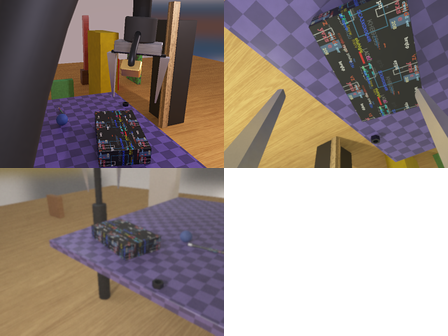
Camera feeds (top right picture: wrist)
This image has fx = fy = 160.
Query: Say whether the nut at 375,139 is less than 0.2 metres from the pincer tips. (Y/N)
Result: N.
